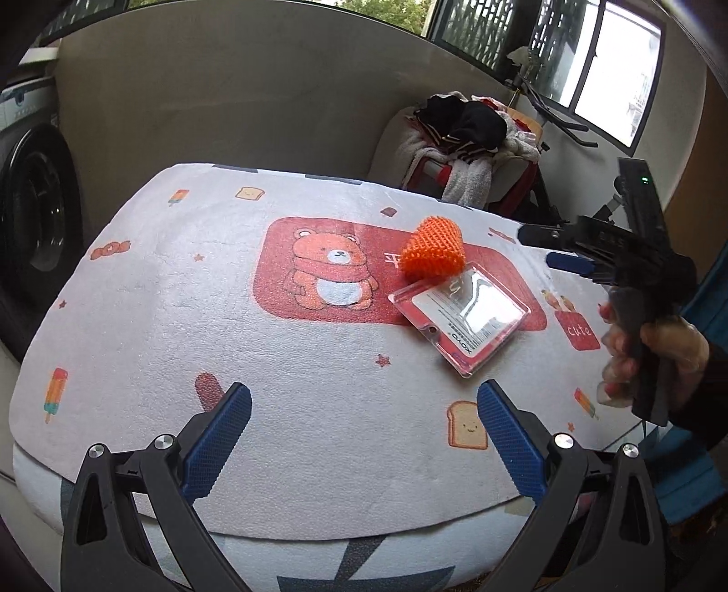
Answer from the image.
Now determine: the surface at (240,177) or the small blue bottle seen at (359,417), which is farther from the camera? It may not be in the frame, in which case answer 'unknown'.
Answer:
unknown
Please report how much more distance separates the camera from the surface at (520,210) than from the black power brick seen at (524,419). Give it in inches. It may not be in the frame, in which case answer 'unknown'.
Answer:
unknown
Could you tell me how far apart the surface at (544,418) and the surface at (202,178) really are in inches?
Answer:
22.8in
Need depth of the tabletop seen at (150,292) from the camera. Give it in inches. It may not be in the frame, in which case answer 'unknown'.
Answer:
8.5in
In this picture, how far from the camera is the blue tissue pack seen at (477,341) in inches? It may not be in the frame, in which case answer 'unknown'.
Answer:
unknown
